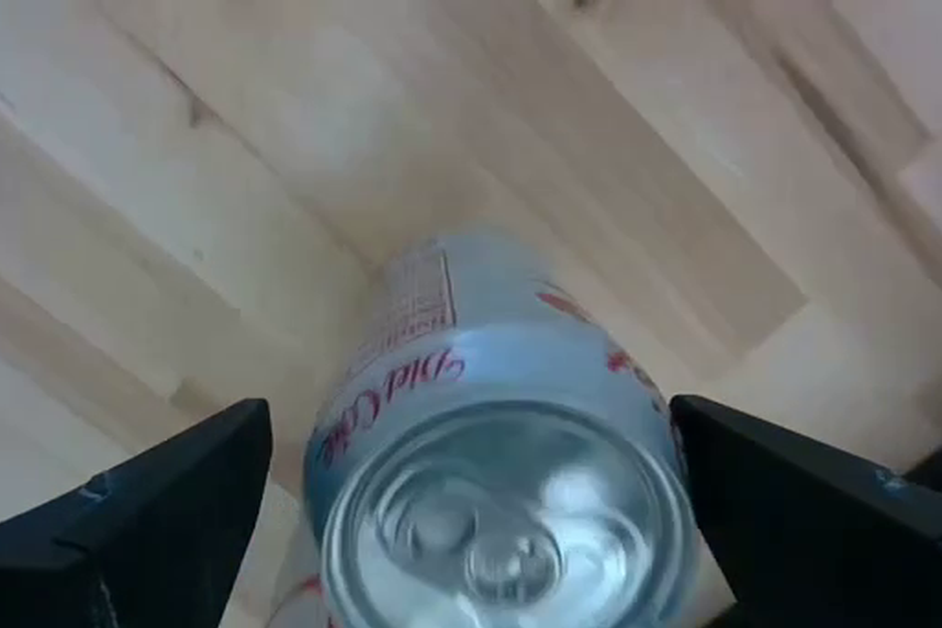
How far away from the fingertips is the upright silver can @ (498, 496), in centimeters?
2.6cm
